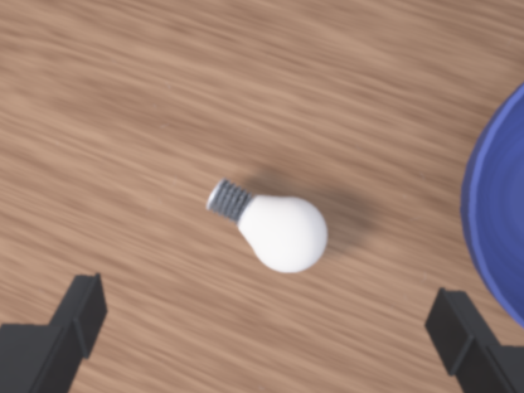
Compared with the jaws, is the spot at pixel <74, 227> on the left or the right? Going by the photo, left.
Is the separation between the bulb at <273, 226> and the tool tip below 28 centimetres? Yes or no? Yes.
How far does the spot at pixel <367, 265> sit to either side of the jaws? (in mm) Just about 81 millimetres to the right.
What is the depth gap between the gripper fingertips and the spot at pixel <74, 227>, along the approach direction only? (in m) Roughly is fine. The spot at pixel <74, 227> is 0.16 metres ahead.
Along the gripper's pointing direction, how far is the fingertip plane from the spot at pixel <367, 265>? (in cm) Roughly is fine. 13 centimetres along the approach axis.
